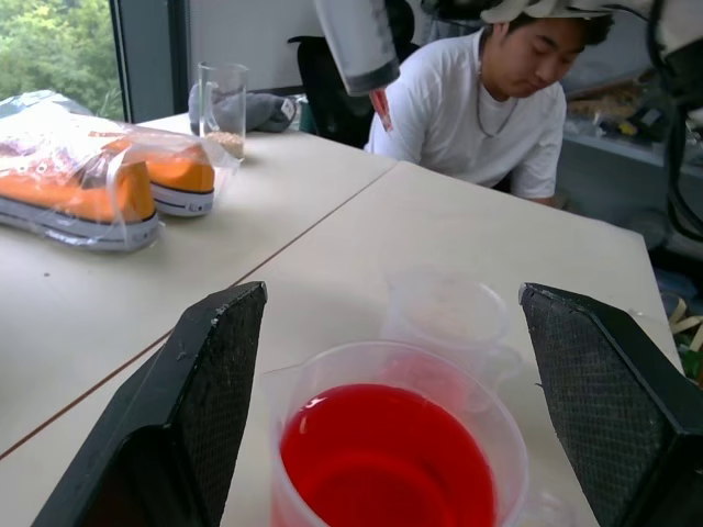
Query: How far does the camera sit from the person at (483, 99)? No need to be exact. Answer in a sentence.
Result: From the lens, the person at (483, 99) is about 92 cm away.
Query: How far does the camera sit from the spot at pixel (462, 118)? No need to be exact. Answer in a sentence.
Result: From the lens, the spot at pixel (462, 118) is about 93 cm away.
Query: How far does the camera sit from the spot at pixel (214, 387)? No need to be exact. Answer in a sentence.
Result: From the lens, the spot at pixel (214, 387) is about 7 cm away.
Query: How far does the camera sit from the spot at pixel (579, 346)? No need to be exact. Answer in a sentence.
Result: From the lens, the spot at pixel (579, 346) is about 8 cm away.
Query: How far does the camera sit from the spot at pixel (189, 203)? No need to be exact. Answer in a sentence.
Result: From the lens, the spot at pixel (189, 203) is about 43 cm away.
